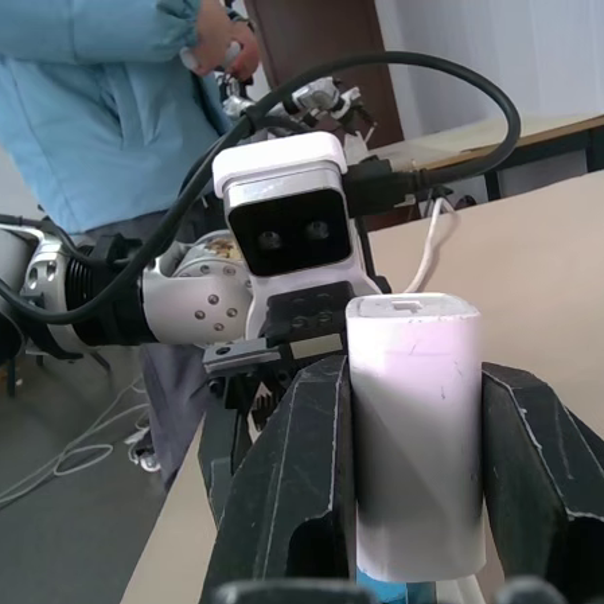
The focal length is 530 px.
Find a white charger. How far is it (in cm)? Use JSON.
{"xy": [416, 366], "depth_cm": 8.0}
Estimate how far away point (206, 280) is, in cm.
26.8
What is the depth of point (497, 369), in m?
0.087
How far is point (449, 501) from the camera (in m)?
0.085
